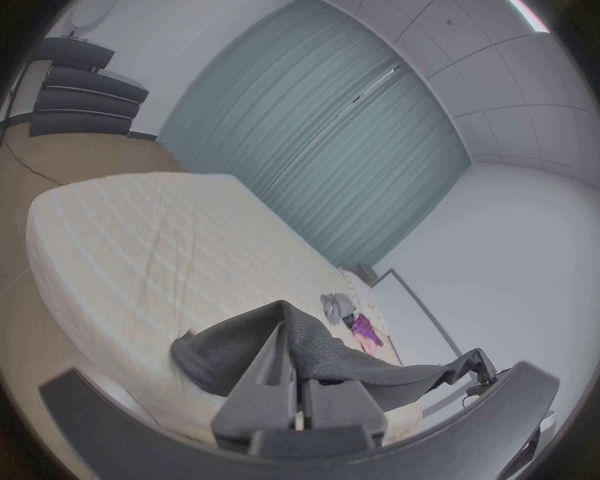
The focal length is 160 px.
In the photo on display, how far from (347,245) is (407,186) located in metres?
1.07

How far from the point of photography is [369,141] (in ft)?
5.04

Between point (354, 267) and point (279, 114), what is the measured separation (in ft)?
6.79

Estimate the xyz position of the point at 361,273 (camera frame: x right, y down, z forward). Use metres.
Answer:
(0.829, 0.446, 2.058)

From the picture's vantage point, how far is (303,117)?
1.46 meters

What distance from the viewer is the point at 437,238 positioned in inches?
59.01

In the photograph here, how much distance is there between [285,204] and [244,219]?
920 mm

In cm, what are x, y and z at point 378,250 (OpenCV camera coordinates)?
(105.4, 13.7, 202.9)

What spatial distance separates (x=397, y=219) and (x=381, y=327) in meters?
1.33

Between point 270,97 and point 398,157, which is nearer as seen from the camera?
point 270,97

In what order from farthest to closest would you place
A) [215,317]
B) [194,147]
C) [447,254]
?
[194,147], [447,254], [215,317]

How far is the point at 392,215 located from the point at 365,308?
4.088ft

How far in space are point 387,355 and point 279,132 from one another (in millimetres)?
2271

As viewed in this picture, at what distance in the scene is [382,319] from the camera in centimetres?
124.0

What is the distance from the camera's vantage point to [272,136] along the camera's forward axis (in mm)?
1532

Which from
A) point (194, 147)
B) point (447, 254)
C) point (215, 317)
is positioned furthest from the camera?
point (194, 147)

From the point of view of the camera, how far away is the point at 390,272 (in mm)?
1755

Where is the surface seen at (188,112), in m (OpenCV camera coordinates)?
(-1.323, -1.516, 1.371)

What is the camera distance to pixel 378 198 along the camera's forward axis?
1777mm

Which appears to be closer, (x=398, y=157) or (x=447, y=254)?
(x=447, y=254)

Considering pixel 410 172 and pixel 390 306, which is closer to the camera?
pixel 390 306

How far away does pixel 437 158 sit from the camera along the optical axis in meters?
1.55

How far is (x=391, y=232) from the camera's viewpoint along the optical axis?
6.366ft
